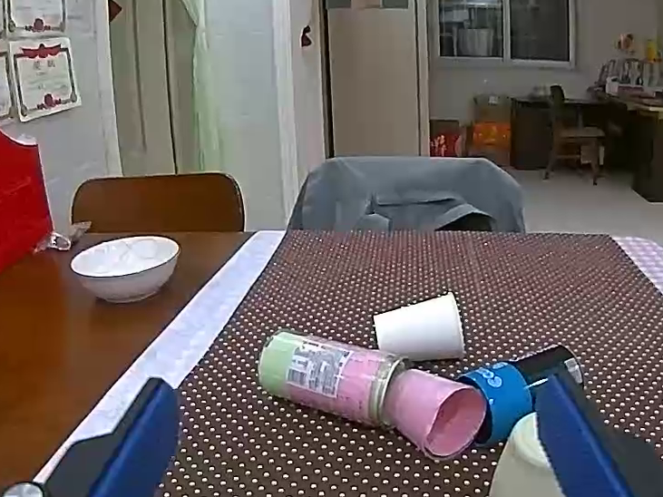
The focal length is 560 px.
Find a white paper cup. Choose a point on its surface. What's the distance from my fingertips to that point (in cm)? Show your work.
Where the fingertips would meet: at (353, 384), depth: about 13.1 cm
White paper cup: at (428, 327), depth: about 56.1 cm
Ahead = object depth - fingertip depth = 56.1 - 13.1 = 43.0 cm
Right of the fingertips: about 7.6 cm
Down from the fingertips: about 5.6 cm
Total distance = sqrt(ahead^2 + right^2 + down^2) = sqrt(43.0^2 + 7.6^2 + 5.6^2) = 44.0 cm
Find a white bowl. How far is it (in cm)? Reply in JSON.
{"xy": [135, 278], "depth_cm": 72.9}
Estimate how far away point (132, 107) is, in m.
2.400
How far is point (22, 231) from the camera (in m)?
0.938
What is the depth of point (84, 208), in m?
1.208
